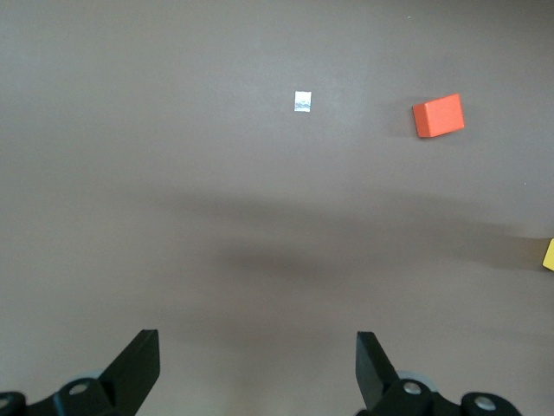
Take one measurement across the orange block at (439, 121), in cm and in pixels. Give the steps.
Real span ≈ 4.8 cm
Edges: (434, 100), (443, 133)
Apparent span = √((443 - 434)² + (133 - 100)²) = 34 px
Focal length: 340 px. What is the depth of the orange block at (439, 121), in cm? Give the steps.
Depth = focal length · real span / apparent span = 340 · 4.8 / 34 = 48.0 cm
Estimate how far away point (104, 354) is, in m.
0.614
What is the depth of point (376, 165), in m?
0.529
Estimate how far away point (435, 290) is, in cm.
57.3
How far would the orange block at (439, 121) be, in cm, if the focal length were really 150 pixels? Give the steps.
Depth = focal length · real span / apparent span = 150 · 4.8 / 34 = 21.2 cm
